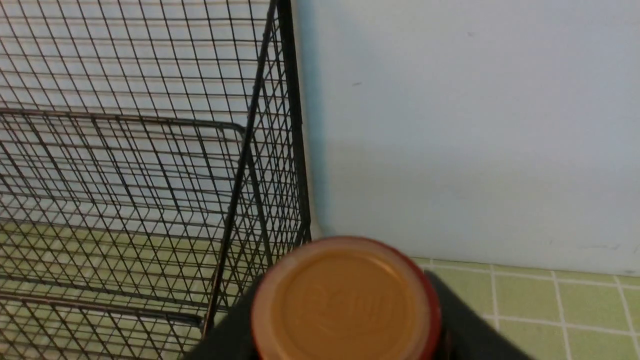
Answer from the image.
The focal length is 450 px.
What's the distance from my viewpoint to point (178, 126)?
approximately 33.7 cm
If you measured from the camera, would point (8, 250) or point (603, 131) be closer?
point (603, 131)
Depth reading at point (187, 242)?
approximately 41.7 cm
What's the z-distance of point (348, 84) from the camera?
approximately 28.2 cm
I'm trying to figure out how much farther back point (176, 157) is than point (467, 140). Any idea?
approximately 6.8 cm
